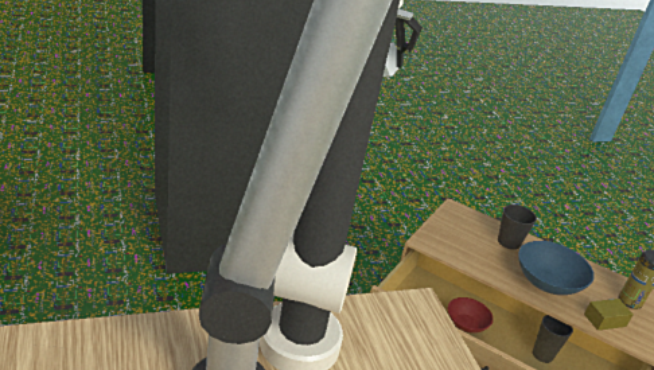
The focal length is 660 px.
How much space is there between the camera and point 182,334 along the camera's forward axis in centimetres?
83.7

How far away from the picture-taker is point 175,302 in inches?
80.23

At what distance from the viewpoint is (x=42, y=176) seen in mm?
2476

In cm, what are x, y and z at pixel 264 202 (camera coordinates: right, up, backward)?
(-5.5, -1.5, -58.0)

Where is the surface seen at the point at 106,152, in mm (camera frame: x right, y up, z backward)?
(-907, 133, -2684)

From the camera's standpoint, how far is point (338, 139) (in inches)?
26.47

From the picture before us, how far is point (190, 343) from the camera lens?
82.6cm

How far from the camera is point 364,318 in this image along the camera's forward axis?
0.92 m

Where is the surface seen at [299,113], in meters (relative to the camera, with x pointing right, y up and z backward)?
(-0.023, 0.057, -0.532)

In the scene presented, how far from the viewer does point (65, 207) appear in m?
2.34

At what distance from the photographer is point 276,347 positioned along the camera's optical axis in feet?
2.62

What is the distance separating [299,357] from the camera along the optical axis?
2.600ft
